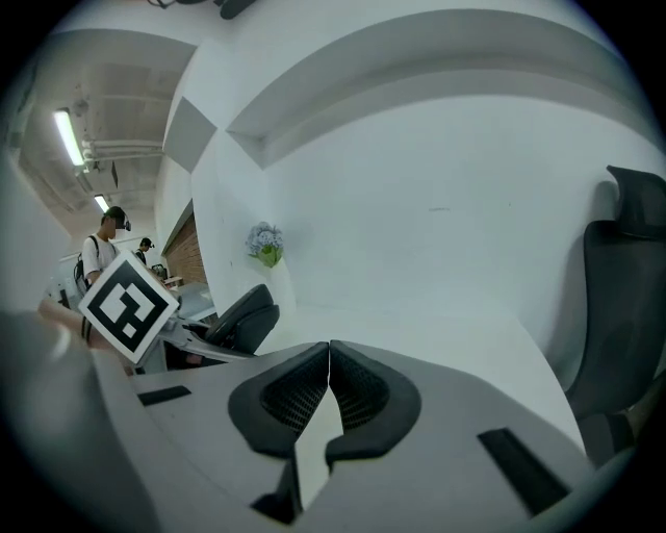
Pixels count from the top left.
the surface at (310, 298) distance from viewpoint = 59.1 cm
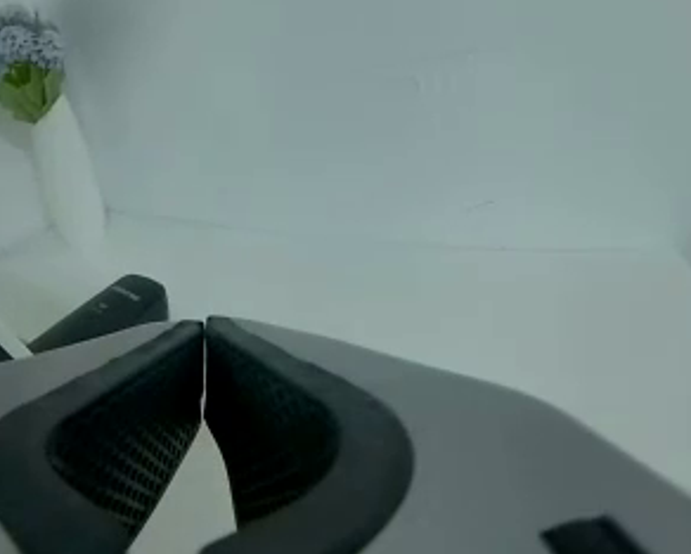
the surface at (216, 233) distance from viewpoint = 43.5 cm
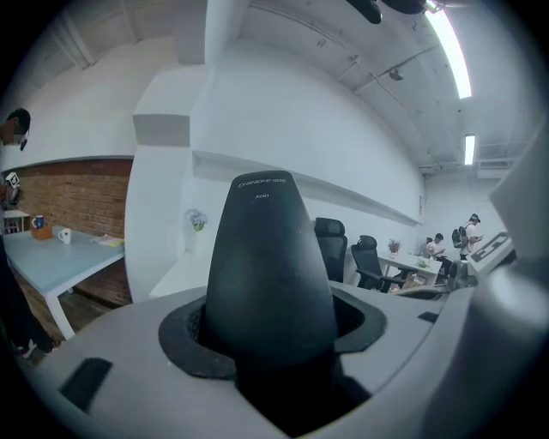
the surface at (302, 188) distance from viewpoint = 120.8 cm
